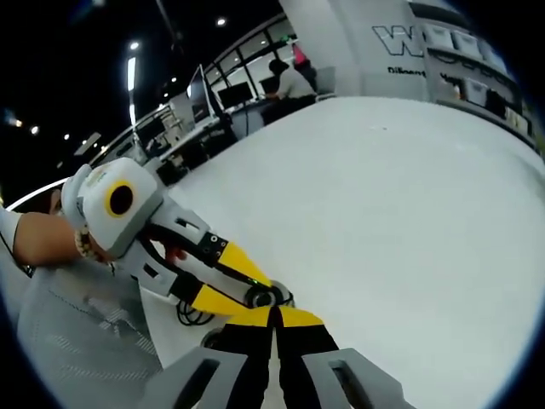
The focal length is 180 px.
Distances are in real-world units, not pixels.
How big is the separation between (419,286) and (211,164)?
57.7cm

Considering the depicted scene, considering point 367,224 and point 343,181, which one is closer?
point 367,224

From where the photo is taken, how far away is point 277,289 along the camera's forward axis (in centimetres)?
13.4

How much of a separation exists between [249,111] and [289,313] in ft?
7.040

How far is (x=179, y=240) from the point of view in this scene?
141mm

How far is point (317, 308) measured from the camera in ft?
0.432

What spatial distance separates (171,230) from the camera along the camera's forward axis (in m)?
0.139

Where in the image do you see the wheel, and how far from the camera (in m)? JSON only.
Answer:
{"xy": [260, 296], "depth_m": 0.133}

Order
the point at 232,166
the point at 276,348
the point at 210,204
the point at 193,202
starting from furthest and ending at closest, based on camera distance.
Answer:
the point at 232,166 → the point at 193,202 → the point at 210,204 → the point at 276,348

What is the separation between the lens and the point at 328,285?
0.143 m

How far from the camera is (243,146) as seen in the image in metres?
0.543

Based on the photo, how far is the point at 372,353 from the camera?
8.8cm

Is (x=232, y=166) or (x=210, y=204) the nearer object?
(x=210, y=204)

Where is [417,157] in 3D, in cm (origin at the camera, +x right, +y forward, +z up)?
(24.8, 22.7, 10.4)

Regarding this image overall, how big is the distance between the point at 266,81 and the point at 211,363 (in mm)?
3786

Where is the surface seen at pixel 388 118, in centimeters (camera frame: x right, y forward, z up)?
(33.9, 39.7, 29.4)

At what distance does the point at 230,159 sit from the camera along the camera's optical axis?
0.485 meters

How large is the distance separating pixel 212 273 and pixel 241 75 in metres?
4.510
